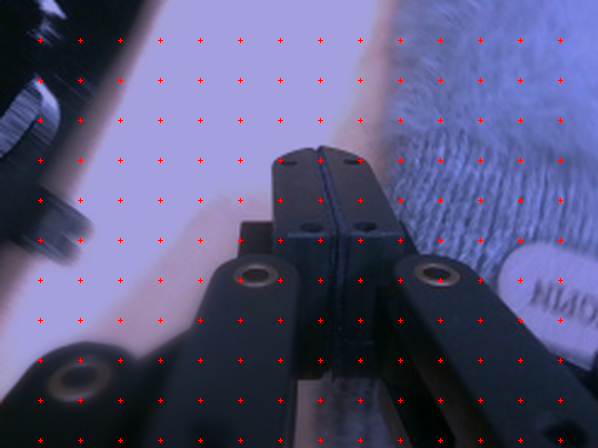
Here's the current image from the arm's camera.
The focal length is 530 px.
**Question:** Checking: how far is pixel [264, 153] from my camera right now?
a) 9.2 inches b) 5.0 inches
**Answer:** b

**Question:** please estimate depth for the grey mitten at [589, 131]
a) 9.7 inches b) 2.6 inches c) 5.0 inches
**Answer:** c

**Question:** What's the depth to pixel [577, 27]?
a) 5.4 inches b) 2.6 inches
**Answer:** a

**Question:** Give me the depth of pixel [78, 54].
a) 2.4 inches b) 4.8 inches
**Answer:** b

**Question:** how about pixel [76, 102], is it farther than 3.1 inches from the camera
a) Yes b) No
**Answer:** a

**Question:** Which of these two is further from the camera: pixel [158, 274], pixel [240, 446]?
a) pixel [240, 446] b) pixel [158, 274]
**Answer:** b

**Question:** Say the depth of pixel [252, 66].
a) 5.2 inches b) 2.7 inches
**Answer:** a

